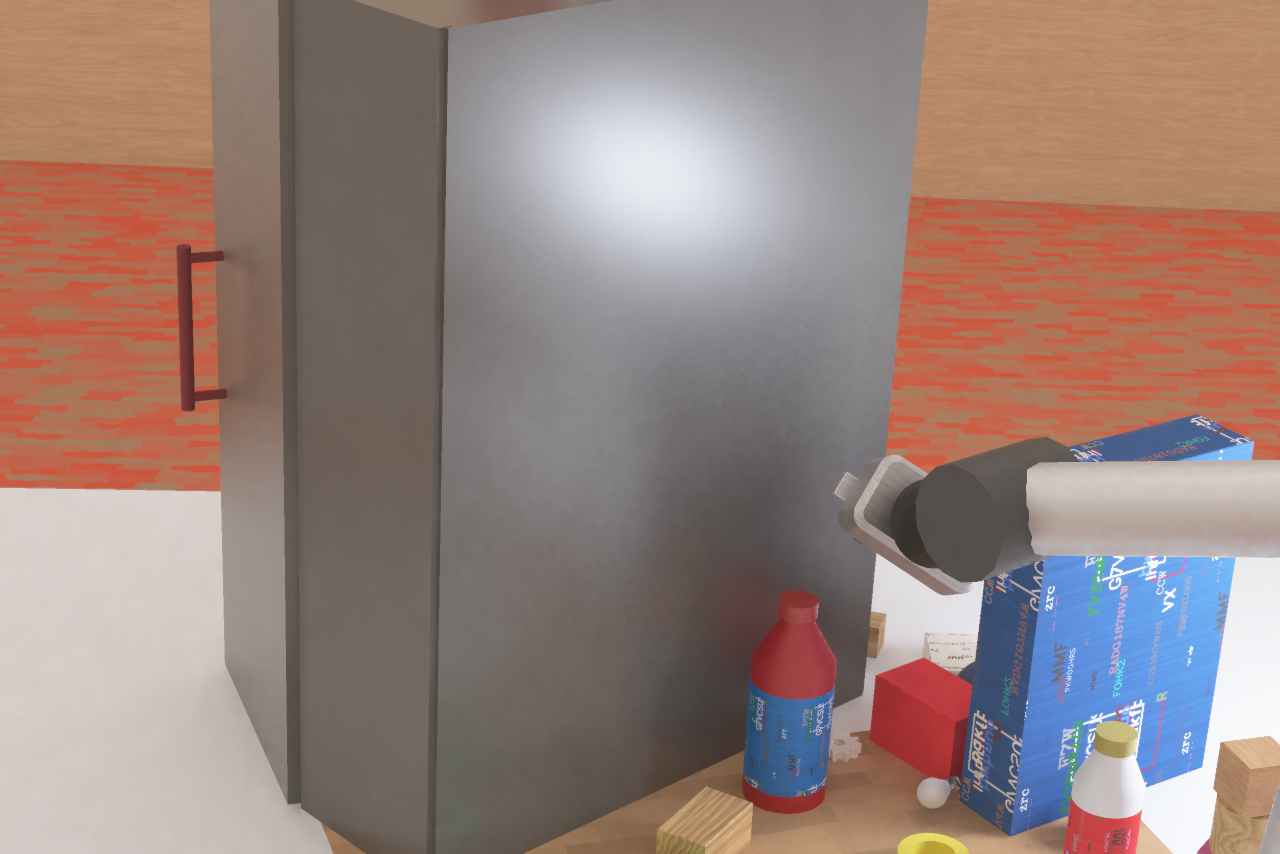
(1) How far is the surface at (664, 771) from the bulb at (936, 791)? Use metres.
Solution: 0.21
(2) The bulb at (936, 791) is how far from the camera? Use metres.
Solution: 1.89
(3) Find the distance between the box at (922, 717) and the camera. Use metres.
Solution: 1.94
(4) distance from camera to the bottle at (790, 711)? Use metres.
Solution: 1.85
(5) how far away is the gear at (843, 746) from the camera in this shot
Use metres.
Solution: 1.97
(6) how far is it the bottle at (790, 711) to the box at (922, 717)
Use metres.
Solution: 0.14
